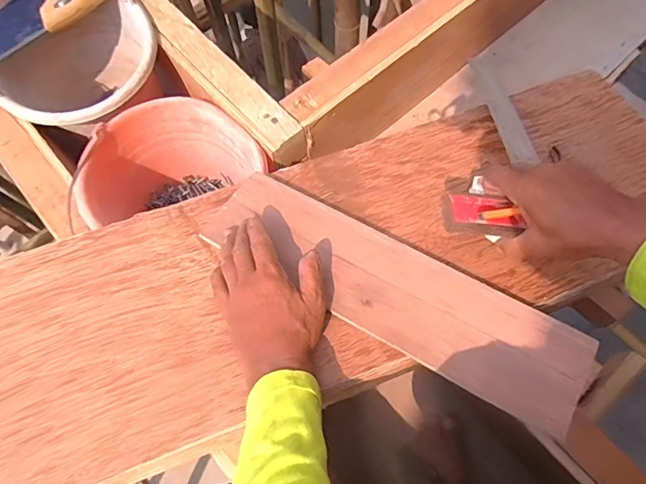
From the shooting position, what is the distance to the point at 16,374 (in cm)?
46.0

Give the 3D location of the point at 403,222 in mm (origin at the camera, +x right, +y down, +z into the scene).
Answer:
(91, -22, 510)

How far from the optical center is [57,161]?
61.8 cm

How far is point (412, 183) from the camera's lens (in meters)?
0.53

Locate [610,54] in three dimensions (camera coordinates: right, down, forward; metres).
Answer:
(0.581, -0.379, 0.897)

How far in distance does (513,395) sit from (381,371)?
122mm

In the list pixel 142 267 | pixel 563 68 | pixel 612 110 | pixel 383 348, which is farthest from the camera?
pixel 563 68

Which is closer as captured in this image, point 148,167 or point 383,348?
point 383,348

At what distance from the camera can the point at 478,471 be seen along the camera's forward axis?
585 mm

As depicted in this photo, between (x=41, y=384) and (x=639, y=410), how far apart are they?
1.91m

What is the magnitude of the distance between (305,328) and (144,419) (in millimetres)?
172

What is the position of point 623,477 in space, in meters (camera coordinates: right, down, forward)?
(0.311, 0.243, 0.458)

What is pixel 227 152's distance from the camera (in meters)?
0.68

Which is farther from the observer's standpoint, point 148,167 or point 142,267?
point 148,167

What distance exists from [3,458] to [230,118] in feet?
1.47

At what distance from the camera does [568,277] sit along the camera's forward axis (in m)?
0.47

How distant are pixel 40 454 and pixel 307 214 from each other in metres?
0.34

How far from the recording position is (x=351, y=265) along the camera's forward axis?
47.3 centimetres

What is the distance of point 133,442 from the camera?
1.363 ft

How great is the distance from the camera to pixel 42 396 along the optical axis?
17.62 inches

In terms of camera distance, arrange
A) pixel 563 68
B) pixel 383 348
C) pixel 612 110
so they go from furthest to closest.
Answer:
pixel 563 68 → pixel 612 110 → pixel 383 348

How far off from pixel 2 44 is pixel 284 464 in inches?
29.27

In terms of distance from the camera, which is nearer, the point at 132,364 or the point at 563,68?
the point at 132,364
